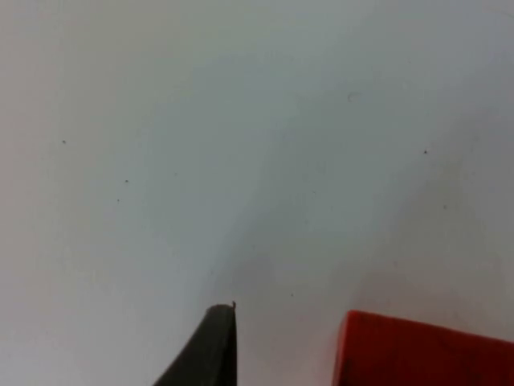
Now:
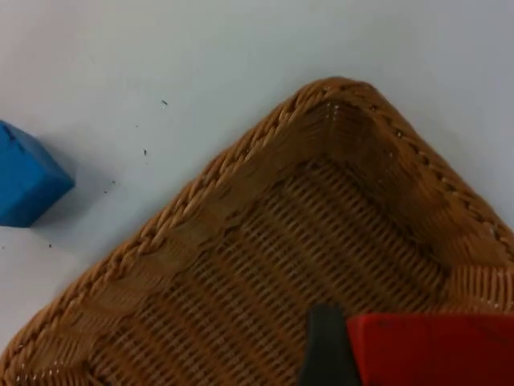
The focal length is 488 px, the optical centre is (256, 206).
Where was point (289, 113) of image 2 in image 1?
out of view
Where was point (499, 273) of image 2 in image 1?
out of view
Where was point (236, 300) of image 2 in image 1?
out of view
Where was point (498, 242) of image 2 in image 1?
out of view
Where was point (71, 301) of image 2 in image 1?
out of view
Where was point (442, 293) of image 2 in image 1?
out of view
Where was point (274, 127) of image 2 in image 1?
out of view
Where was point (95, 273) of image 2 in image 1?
out of view
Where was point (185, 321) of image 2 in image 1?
out of view
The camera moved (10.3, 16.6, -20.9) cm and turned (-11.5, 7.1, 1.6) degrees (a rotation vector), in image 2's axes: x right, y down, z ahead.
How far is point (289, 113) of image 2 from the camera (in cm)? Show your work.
In image 1: out of view, so can't triangulate
Depth: about 30.0 cm
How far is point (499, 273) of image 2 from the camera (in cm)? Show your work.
In image 1: out of view, so can't triangulate
Depth: about 30.1 cm
